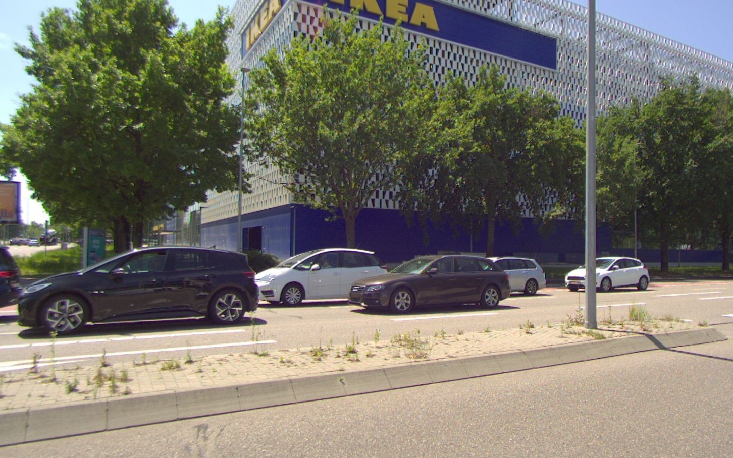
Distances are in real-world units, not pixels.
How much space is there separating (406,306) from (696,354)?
6.80 meters

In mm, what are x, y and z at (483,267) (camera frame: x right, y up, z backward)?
(3189, -1000, -13438)

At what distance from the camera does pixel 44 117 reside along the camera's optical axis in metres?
22.4

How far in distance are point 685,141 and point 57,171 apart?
44010mm

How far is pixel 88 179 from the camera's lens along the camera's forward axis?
26.6 meters

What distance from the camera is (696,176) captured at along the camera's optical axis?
37.9 meters

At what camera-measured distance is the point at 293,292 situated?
46.1 ft

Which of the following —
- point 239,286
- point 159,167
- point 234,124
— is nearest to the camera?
point 239,286

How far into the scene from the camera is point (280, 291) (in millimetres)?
13970

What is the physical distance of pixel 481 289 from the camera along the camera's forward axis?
1311 cm

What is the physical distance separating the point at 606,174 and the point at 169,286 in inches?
1317

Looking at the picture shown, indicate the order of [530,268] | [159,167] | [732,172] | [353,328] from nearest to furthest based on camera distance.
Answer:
[353,328] → [530,268] → [159,167] → [732,172]

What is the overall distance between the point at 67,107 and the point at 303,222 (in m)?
21.1

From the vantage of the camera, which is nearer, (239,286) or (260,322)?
(260,322)

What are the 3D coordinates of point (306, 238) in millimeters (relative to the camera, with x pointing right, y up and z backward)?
(-4998, -808, -41652)

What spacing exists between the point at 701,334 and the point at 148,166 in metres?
24.7

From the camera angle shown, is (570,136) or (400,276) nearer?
(400,276)

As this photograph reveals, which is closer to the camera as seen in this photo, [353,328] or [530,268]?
[353,328]

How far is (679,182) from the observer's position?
37954mm

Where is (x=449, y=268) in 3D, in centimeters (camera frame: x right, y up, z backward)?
(219, -100, -1295)

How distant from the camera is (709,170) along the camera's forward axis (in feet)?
122

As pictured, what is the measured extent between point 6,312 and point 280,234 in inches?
1224

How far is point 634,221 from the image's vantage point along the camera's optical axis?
4385 cm
